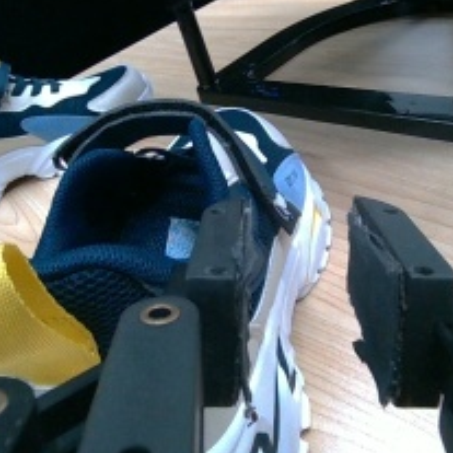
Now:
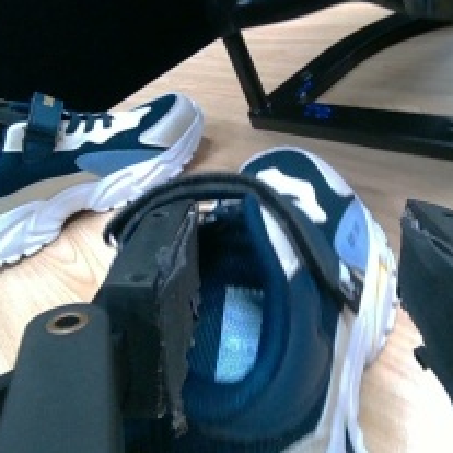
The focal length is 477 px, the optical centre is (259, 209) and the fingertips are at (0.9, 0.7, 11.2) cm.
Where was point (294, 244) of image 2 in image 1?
[236, 162]
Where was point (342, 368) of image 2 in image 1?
[277, 287]
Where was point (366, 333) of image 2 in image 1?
[300, 266]
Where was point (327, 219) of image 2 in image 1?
[268, 161]
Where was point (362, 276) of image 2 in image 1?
[297, 211]
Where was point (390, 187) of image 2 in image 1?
[328, 152]
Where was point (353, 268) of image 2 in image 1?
[290, 203]
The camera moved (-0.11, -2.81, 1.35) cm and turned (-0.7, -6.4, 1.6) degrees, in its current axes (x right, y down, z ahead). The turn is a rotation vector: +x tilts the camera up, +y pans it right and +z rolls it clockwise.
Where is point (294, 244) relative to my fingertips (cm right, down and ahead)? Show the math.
Same point in image 1: (236, 162)
Lens distortion: small
With the camera's turn undone = (236, 162) rotated by (0.7, 6.4, -1.6) degrees = (288, 156)
Parallax in y = 156 - 244 = -88 px
Pixels from centre = 156 - 209 = -53 px
Depth = (focal length · move down - pixels from centre · move ahead) / parallax = (477 · (-2.81) - (-53) · 1.35) / (-88) = (-1340.37 - (-71.55)) / (-88) = -1268.82 / (-88) = 14.4 cm
Right of the camera = (x - centre x) · depth / focal length = (294 - 259) · 14.4 / 477 = 1.1 cm
Down from the camera = (y - centre y) · depth / focal length = (244 - 209) · 14.4 / 477 = 1.1 cm
Offset = (right, down, depth) - fingertips = (1.1, 1.1, 14.4) - (0.9, 0.7, 11.2) = (0.2, 0.4, 3.2) cm
If I closed now, would that point be between the fingertips? no
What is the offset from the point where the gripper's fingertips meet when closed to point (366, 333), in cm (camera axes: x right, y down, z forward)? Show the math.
Same point in image 1: (300, 266)
Lens distortion: small
With the camera's turn undone = (300, 266) rotated by (0.7, 6.4, -1.6) degrees = (356, 259)
Parallax in y = 259 - 333 = -74 px
Pixels from centre = 259 - 209 = 50 px
Depth = (focal length · move down - pixels from centre · move ahead) / parallax = (477 · (-2.81) - 50 · 1.35) / (-74) = (-1340.37 - 67.5) / (-74) = -1407.87 / (-74) = 19.0 cm
Right of the camera = (x - centre x) · depth / focal length = (366 - 259) · 19.0 / 477 = 4.3 cm
Down from the camera = (y - centre y) · depth / focal length = (333 - 209) · 19.0 / 477 = 4.9 cm
Offset = (right, down, depth) - fingertips = (4.3, 4.9, 19.0) - (0.9, 0.7, 11.2) = (3.4, 4.2, 7.8) cm
If I closed now, would that point be between the fingertips? no
